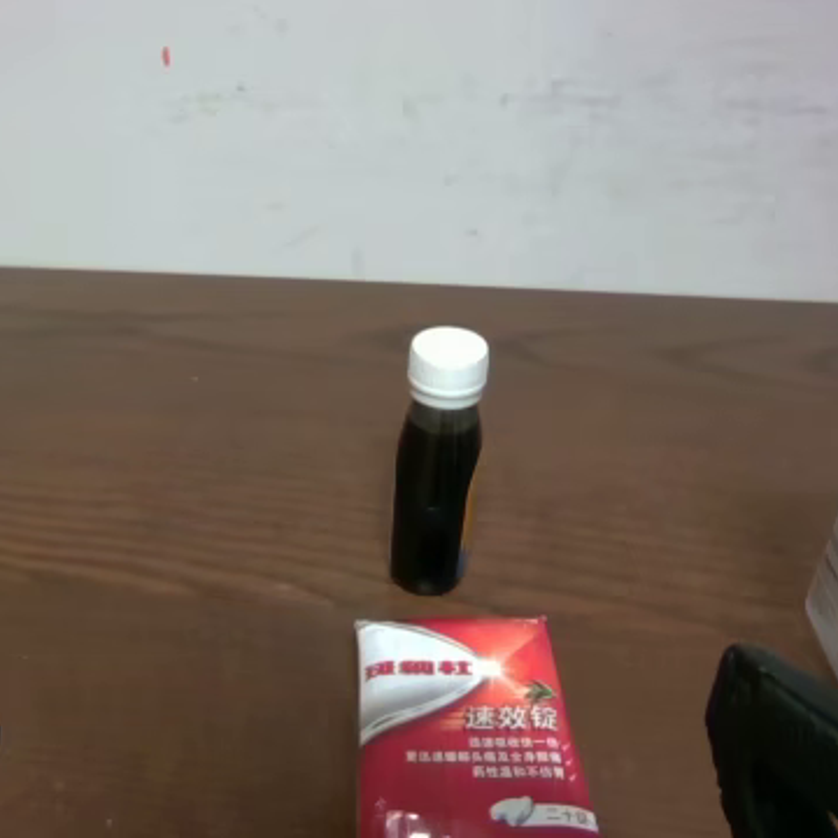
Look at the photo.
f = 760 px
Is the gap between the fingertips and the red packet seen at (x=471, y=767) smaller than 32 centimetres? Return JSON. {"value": true}
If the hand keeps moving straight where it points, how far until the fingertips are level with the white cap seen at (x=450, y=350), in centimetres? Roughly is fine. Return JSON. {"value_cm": 19}
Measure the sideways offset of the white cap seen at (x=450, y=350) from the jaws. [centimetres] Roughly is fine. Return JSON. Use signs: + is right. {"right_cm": 4}
